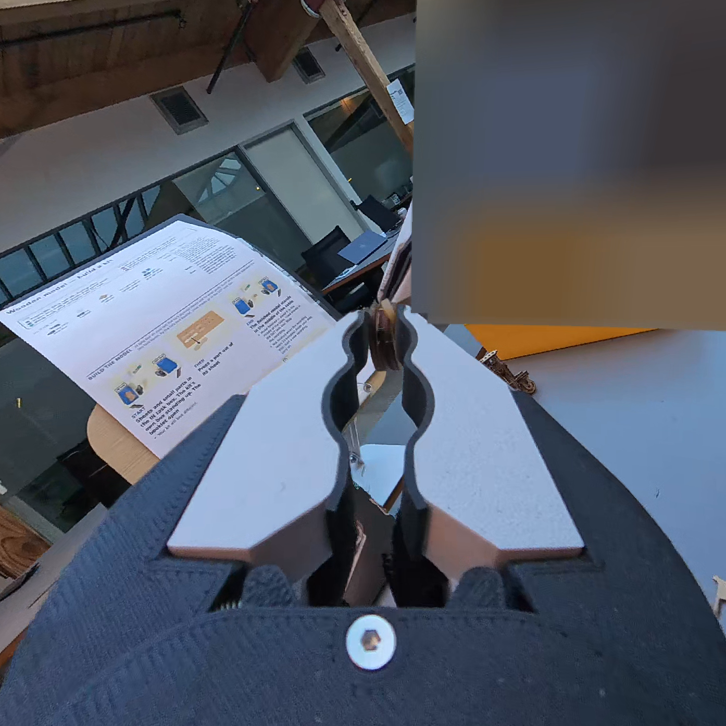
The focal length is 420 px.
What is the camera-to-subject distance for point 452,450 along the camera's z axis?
8.0 centimetres

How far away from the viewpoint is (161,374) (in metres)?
0.519

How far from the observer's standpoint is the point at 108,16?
11.285 ft

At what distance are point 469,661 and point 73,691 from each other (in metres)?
0.047

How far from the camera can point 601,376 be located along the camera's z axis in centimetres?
51.6

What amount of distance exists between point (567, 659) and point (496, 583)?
0.012m

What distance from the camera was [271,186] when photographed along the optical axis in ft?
16.242

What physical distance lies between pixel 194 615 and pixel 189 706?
12 mm

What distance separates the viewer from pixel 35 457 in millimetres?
3636

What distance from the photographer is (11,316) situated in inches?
22.02

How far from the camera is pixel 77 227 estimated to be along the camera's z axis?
3.836m

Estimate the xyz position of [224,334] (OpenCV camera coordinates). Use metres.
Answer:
(-0.180, -0.039, 0.563)

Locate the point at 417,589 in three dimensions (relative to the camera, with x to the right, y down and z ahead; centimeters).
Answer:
(5.9, 23.5, 44.3)

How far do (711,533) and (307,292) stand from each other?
530 mm

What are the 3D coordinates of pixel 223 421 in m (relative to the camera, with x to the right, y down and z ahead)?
(-0.029, 0.012, 0.090)

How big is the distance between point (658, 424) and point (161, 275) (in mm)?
626

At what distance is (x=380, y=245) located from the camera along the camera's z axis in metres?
2.984

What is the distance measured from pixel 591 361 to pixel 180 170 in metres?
4.779
